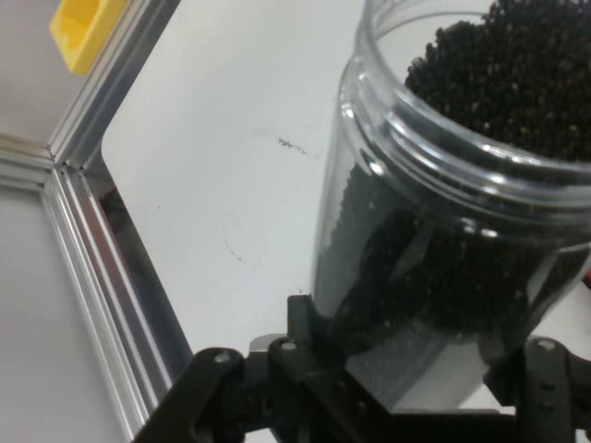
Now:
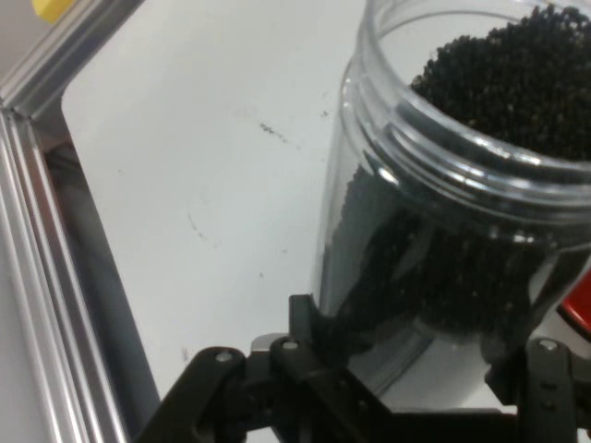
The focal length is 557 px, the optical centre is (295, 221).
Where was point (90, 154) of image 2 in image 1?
[132, 195]
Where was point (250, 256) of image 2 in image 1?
[287, 273]
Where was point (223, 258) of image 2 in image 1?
[262, 280]
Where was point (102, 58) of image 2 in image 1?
[130, 101]
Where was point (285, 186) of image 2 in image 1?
[311, 199]
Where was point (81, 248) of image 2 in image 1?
[145, 284]
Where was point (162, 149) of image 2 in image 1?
[194, 180]
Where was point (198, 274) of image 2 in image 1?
[241, 298]
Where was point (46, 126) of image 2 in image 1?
[99, 173]
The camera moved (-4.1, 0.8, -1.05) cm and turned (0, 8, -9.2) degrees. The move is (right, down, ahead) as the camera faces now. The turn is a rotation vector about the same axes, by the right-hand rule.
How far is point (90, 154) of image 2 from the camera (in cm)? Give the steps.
Match in image 1: (132, 195)
Lens distortion: small
With the camera's turn undone = (132, 195) rotated by (0, -8, 9.2) degrees = (50, 160)
Parallax in x = 50 - 90 = -40 px
Pixels from centre = 50 - 295 = -245 px
Depth = (focal length * move right - pixels from centre * move ahead) / parallax = (557 * (-4.1) - (-245) * (-1.05)) / (-40) = (-2283.7 - 257.25) / (-40) = -2540.95 / (-40) = 63.5 cm
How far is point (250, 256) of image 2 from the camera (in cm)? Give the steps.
Match in image 1: (287, 273)
Lens distortion: small
With the camera's turn undone = (287, 273) rotated by (0, -8, 9.2) degrees = (201, 265)
Parallax in x = 201 - 250 = -49 px
Pixels from centre = 201 - 295 = -94 px
Depth = (focal length * move right - pixels from centre * move ahead) / parallax = (557 * (-4.1) - (-94) * (-1.05)) / (-49) = (-2283.7 - 98.7) / (-49) = -2382.4 / (-49) = 48.6 cm
